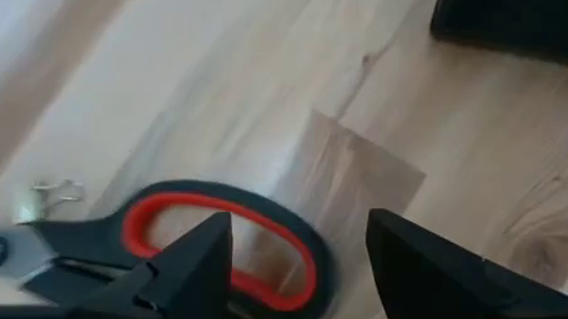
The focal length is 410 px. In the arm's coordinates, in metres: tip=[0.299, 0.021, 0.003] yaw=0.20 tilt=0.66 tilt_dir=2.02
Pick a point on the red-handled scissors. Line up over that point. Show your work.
Red-handled scissors: pixel (317, 261)
Spot straight below the gripper: (306, 234)
Offset right in the picture ≈ 0.004 m
Offset up in the picture ≈ -0.008 m
Picture right, in the arm's axes = (cos(yaw), sin(yaw)) = (cos(0.20), sin(0.20)) = (0.980, 0.199)
Picture up, in the arm's axes = (-sin(yaw), cos(yaw)) = (-0.199, 0.980)
Move = offset right * picture right + offset up * picture up = 0.004 * (0.980, 0.199) + (-0.008) * (-0.199, 0.980) = (0.006, -0.007) m
Goal = tip + move = (0.299, 0.021) + (0.006, -0.007) = (0.305, 0.014) m
Distance to move = sqrt(0.006^2 + (-0.007)^2) = 0.009 m
Lined up to begin with (within 0.02 m)? 0.009 < 0.02, so yes
